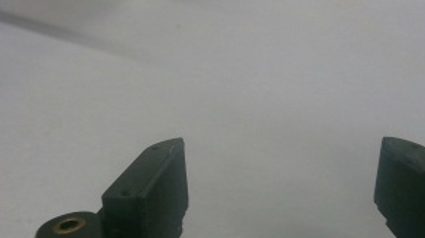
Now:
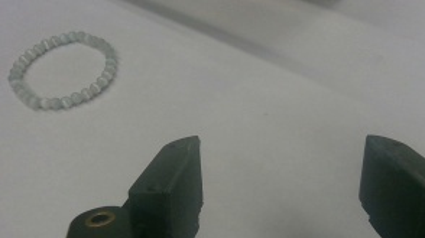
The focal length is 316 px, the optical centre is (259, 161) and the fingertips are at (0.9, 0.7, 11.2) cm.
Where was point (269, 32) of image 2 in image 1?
[75, 15]
